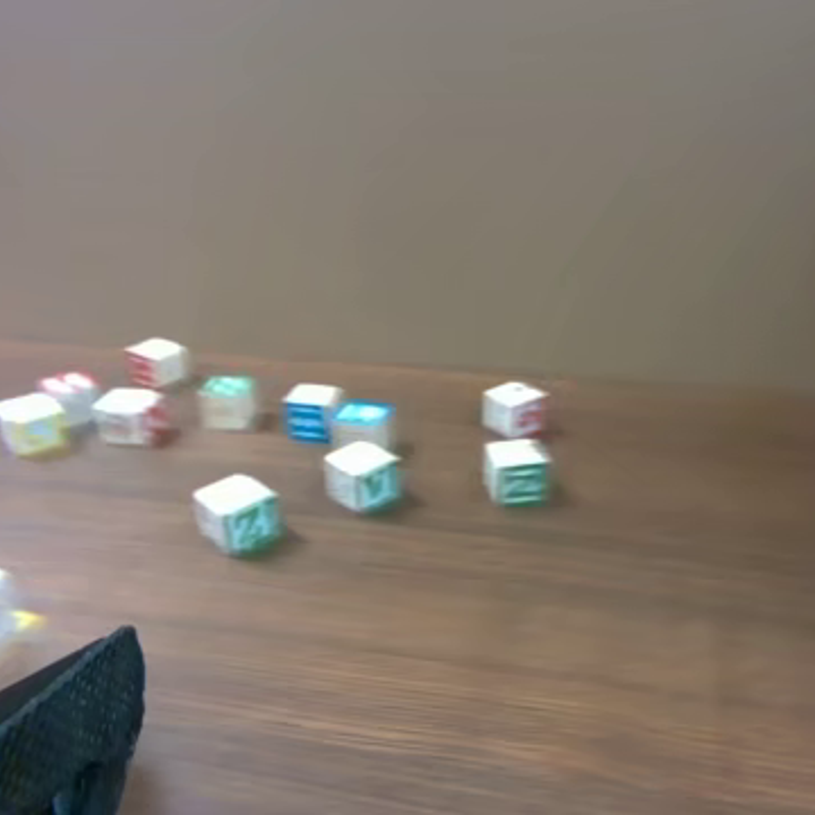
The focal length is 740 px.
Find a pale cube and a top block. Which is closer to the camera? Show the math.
Pale cube: at (361, 465), depth ≈ 44.3 cm
Top block: at (159, 363), depth ≈ 59.1 cm
Compare the depths: 44.3 < 59.1
Closer: pale cube
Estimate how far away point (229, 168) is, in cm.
59.5
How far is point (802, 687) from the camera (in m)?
0.335
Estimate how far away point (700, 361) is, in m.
0.620
